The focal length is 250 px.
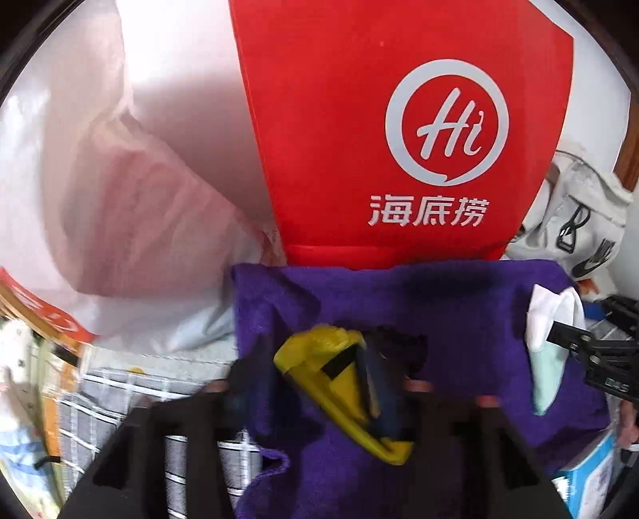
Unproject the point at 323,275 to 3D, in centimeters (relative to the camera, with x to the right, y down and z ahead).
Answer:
(0.6, -0.2, 19.6)

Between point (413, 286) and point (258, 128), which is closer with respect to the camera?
point (258, 128)

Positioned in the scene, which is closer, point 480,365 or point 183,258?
point 183,258

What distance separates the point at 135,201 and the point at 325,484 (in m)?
0.212

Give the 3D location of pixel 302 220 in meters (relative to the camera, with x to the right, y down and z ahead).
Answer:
(-0.009, -0.041, 0.170)

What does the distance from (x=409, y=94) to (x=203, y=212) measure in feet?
0.460

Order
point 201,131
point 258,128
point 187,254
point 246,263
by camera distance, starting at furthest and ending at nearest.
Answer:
point 201,131, point 246,263, point 187,254, point 258,128

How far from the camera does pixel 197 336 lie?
173 millimetres

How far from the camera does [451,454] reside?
0.155 ft

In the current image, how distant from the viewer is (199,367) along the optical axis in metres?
0.187

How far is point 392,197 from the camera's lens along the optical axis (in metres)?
0.149

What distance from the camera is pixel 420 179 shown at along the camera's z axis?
0.446 ft

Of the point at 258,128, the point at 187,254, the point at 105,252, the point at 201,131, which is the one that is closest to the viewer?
the point at 105,252

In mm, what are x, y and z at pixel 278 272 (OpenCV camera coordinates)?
(-28, -4, 189)

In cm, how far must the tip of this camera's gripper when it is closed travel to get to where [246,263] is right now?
7.7

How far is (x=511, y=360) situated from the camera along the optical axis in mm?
166

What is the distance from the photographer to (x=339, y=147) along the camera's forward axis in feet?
0.401

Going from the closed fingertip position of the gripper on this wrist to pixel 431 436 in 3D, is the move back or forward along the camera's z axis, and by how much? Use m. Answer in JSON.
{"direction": "back", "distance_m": 0.076}

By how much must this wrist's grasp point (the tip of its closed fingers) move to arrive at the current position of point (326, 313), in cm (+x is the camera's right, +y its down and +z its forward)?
(0.9, -0.4, 7.6)

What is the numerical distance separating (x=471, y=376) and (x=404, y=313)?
0.277 feet

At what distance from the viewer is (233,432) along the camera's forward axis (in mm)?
73

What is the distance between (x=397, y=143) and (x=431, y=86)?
0.041 meters

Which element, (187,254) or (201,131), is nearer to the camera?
(187,254)

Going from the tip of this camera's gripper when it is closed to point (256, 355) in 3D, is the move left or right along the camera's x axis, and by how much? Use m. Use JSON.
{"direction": "left", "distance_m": 0.025}

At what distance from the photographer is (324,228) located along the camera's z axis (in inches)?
6.96

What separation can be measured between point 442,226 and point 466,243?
37mm

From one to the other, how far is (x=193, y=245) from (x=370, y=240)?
126 mm
